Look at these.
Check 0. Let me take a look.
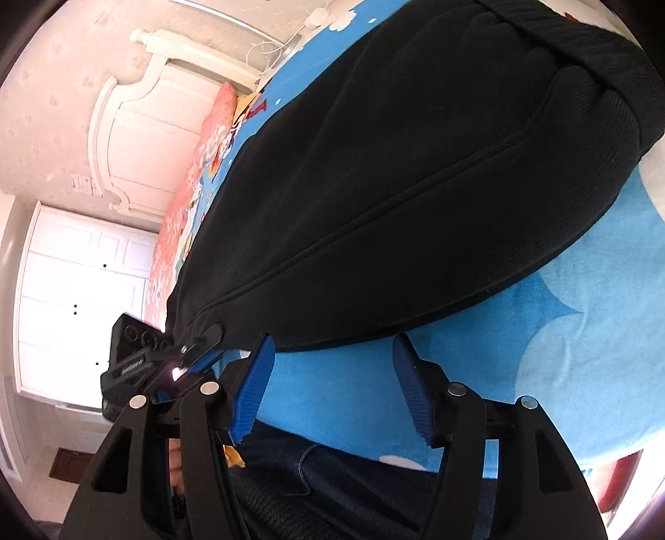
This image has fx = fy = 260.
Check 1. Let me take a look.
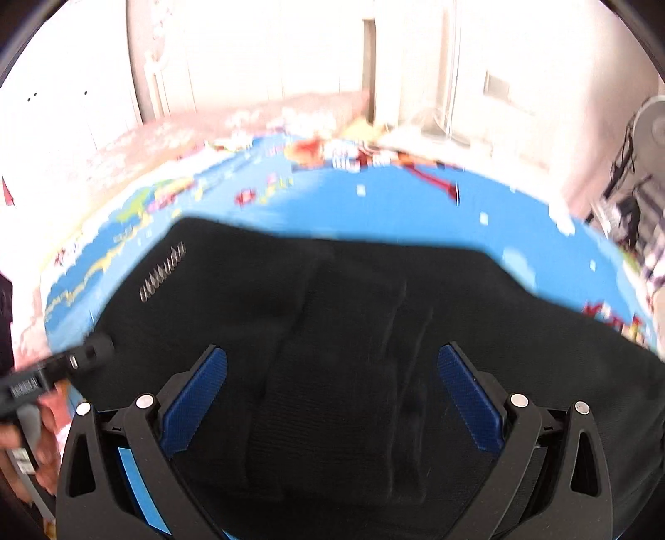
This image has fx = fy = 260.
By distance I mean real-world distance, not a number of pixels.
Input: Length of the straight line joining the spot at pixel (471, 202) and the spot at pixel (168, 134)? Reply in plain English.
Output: 1093 mm
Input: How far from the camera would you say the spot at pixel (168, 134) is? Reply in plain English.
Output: Roughly 764 mm.
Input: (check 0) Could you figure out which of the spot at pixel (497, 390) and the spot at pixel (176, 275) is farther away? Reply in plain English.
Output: The more distant is the spot at pixel (176, 275).
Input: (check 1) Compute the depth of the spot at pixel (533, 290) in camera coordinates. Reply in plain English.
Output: That's 212 mm.
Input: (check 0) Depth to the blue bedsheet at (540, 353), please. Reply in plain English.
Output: It's about 82 mm away.
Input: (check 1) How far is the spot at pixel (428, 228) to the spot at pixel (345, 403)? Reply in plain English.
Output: It's about 213 mm.
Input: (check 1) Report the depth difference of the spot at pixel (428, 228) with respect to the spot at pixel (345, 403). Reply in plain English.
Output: 133 mm more distance.
